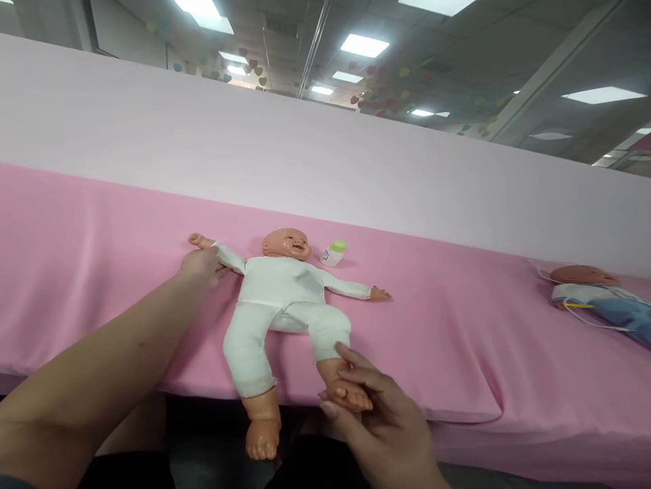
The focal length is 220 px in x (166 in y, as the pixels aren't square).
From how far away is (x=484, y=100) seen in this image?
2.168m

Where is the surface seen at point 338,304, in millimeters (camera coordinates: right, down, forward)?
(23, 172, 492)

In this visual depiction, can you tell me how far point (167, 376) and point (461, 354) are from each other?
1.680 ft

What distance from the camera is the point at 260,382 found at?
0.253 m

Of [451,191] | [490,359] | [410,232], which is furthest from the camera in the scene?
[410,232]

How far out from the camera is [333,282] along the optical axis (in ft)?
1.614

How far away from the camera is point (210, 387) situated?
0.852 ft

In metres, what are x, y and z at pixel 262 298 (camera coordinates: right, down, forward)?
(-0.107, 0.123, 0.356)

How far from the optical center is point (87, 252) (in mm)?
354

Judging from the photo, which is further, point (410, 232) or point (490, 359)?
point (410, 232)

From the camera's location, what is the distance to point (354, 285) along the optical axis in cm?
51.5

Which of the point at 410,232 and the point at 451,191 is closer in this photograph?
the point at 451,191

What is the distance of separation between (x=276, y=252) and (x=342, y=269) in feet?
0.721

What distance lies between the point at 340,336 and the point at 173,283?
25.0 centimetres

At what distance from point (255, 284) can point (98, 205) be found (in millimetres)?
608

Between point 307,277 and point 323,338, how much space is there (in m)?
0.171

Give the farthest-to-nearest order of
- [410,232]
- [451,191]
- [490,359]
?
[410,232], [451,191], [490,359]

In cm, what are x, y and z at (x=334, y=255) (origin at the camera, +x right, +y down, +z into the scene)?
(1.8, 3.9, 60.6)

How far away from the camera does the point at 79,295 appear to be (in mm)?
277

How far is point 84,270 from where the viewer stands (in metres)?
0.319

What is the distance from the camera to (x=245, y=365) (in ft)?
0.842

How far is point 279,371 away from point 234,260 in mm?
269

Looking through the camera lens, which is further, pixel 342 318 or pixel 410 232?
pixel 410 232
